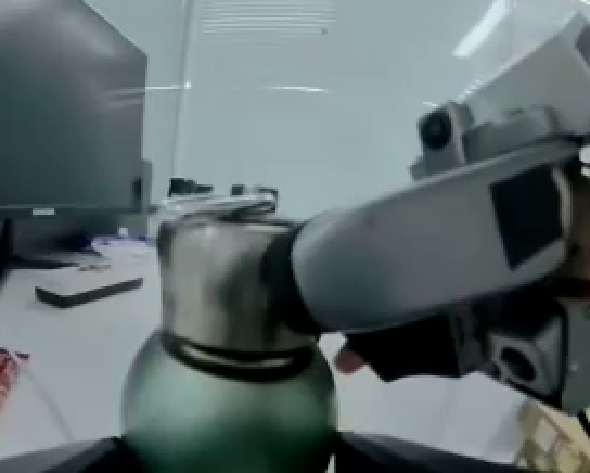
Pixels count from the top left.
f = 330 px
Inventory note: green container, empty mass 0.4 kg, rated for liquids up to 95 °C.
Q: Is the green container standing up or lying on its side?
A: It is standing upright.
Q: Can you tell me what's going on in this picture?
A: A green, rounded container with a metallic neck stands close to the camera on a white desk, with a grey mechanical device beside it and a dark monitor in the background.
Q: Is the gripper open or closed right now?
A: It looks open, with its dark fingers apart on either side of the green container.
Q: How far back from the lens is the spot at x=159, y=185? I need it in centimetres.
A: 106.8 cm
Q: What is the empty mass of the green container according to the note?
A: The note gives its empty mass as 0.4 kg.
